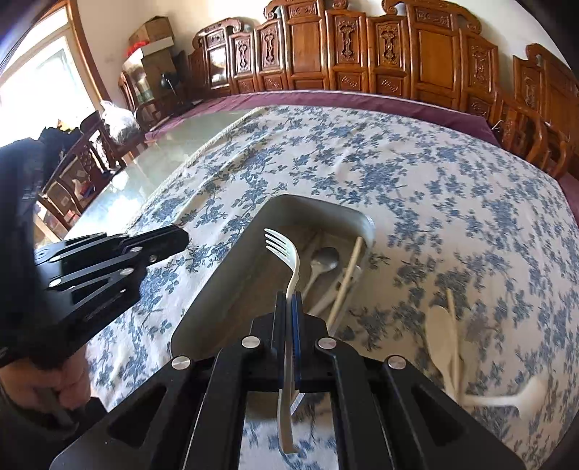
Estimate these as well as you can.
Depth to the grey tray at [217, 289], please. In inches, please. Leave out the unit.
8.3
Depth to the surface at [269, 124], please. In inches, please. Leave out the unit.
20.1
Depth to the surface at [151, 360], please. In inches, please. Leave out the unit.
8.1
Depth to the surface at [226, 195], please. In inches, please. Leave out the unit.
14.2
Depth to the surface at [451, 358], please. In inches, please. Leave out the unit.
6.1
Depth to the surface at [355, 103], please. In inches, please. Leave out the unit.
32.0
